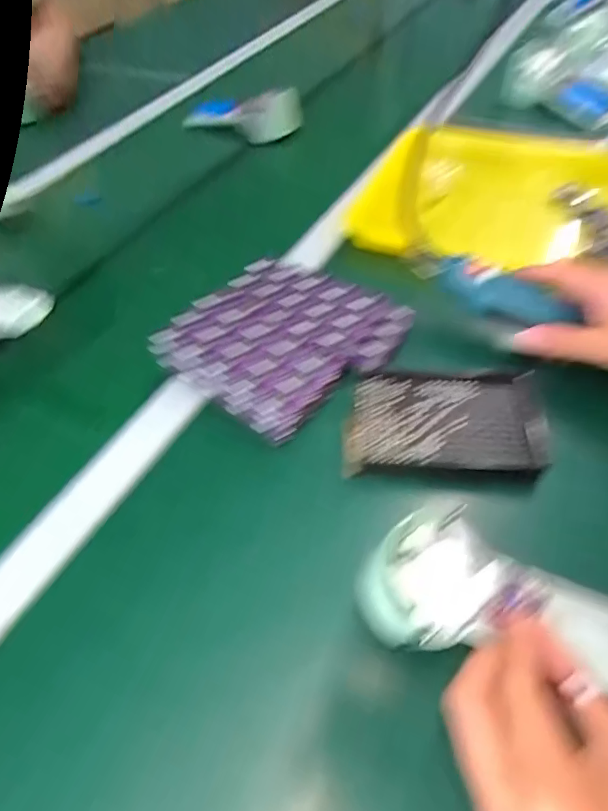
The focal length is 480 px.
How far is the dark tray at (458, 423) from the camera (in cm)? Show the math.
Opposite edges: (345, 423), (548, 419)
Real size ≈ 15.8 cm
Size in the image = √((548 − 345)² + (423 − 419)²) = 203 px
Depth = focal length × real size ÷ size in the image = 480 × 15.8 ÷ 203 = 37.4 cm
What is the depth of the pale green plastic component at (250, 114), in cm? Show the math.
Opposite edges: (183, 125), (301, 104)
Real size ≈ 17.9 cm
Size in the image = √((301 − 183)² + (125 − 104)²) = 120 px
Depth = focal length × real size ÷ size in the image = 480 × 17.9 ÷ 120 = 71.6 cm
